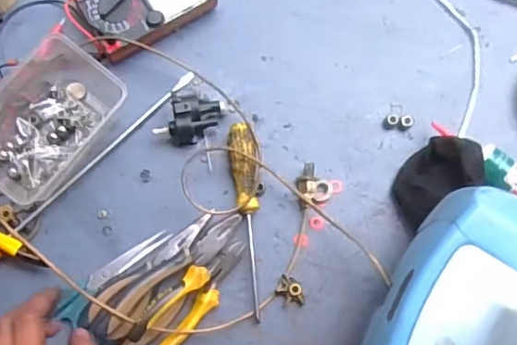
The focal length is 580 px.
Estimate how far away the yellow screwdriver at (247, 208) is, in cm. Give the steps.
Opposite edges: (234, 122), (259, 322)
Physical size across the view ≈ 22.4 cm
Size in pixels = √((259 − 234)² + (322 − 122)²) = 202 px
Depth = focal length × physical size / size in pixels = 580 × 22.4 / 202 = 64.3 cm
